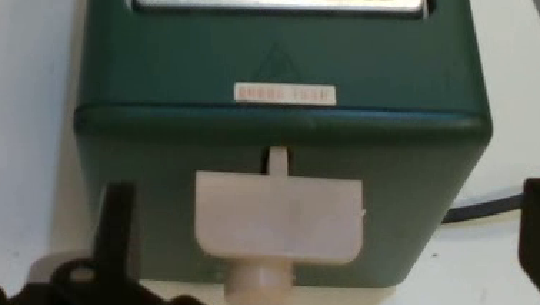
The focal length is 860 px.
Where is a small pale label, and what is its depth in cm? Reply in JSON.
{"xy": [285, 95], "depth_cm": 25.7}
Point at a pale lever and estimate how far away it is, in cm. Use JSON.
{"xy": [280, 215], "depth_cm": 26.2}
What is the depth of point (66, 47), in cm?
46.7
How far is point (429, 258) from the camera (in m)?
0.402
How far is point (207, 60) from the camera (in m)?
0.265
